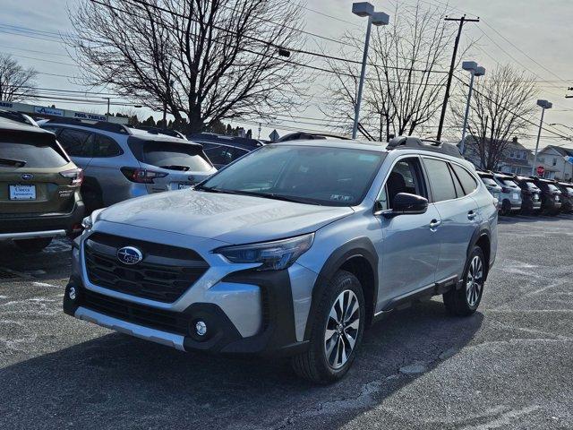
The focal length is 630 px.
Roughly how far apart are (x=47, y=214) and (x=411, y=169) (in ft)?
12.5

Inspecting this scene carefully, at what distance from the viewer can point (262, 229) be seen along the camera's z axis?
3.75 meters

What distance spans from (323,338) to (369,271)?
2.35 ft

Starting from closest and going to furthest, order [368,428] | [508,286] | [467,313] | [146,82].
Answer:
[368,428] < [467,313] < [508,286] < [146,82]

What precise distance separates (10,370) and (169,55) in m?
17.7

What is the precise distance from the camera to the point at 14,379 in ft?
12.7

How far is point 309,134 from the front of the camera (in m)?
6.13

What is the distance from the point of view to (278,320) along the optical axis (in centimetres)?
364

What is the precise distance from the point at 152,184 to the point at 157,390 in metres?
5.12

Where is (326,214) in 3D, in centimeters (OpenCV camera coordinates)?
(26, 0, 421)

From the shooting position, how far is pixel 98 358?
4.34 metres

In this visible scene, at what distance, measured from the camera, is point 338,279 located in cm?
406

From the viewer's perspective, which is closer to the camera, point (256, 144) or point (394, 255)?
point (394, 255)

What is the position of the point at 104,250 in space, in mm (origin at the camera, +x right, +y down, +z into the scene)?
(-1127, 219, 3920)

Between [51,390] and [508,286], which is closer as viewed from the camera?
[51,390]

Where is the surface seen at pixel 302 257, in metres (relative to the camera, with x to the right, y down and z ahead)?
(0.09, 0.25, 3.76)

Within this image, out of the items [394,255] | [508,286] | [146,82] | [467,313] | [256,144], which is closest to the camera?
[394,255]

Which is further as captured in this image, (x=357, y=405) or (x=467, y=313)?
(x=467, y=313)

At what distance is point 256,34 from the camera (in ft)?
68.5

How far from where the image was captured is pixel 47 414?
11.2 feet

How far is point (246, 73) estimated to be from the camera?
2125 centimetres

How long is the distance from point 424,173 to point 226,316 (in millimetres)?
2765

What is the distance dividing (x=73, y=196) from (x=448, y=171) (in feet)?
13.3
